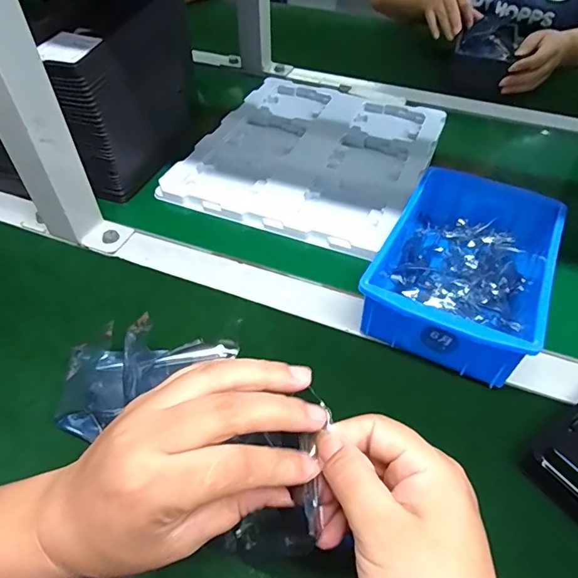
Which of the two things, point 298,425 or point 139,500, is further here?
point 298,425

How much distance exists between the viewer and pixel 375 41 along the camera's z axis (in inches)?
36.98

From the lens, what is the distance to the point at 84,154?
44.9cm

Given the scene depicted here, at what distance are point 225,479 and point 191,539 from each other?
4.3 centimetres

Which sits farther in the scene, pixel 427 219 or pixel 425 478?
pixel 427 219

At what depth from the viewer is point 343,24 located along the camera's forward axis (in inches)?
36.69

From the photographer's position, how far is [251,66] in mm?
763

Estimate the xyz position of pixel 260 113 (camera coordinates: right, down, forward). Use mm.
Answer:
(-41, -251, 644)

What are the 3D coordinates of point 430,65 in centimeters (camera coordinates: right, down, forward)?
(29.4, -46.3, 93.2)

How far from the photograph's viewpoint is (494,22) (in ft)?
2.392

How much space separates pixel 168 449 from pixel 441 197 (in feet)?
1.273

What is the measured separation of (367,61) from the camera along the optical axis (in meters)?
0.936

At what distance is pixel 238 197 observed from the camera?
0.515 meters

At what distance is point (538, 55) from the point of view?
666 millimetres

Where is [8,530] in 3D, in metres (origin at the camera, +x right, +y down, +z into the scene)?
(-0.129, 0.111, 0.208)

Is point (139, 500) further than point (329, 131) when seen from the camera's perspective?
No

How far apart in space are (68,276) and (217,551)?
284 mm

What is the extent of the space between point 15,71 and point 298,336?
0.304 m

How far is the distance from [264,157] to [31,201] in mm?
274

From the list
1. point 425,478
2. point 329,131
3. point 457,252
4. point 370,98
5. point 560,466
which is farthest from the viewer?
point 370,98

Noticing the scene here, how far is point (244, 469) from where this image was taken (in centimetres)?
18.3

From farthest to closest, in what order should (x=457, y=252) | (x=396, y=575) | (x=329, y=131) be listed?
(x=329, y=131), (x=457, y=252), (x=396, y=575)

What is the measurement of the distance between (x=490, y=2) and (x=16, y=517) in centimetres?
109.7
